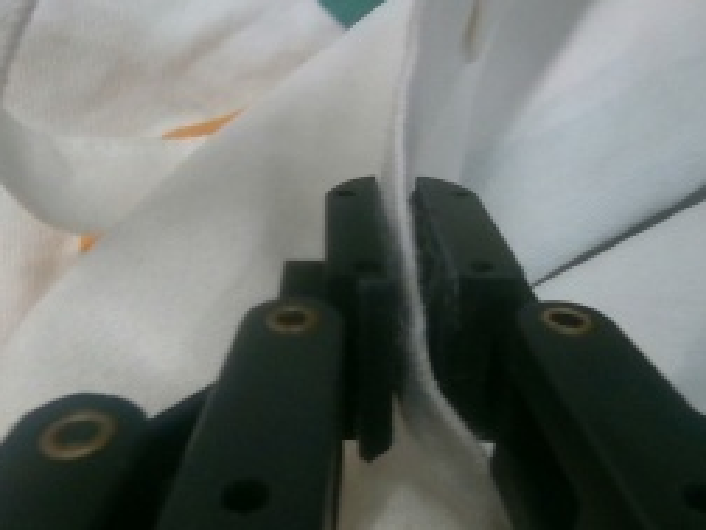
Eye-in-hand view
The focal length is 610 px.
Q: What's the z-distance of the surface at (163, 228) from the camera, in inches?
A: about 4.8 inches
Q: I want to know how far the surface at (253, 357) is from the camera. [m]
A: about 0.072 meters
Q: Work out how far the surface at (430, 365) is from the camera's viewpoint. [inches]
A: about 3.5 inches
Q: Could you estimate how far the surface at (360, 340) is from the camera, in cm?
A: about 8.5 centimeters
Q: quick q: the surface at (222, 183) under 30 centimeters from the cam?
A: yes
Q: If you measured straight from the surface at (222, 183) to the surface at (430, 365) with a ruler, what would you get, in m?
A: about 0.063 meters
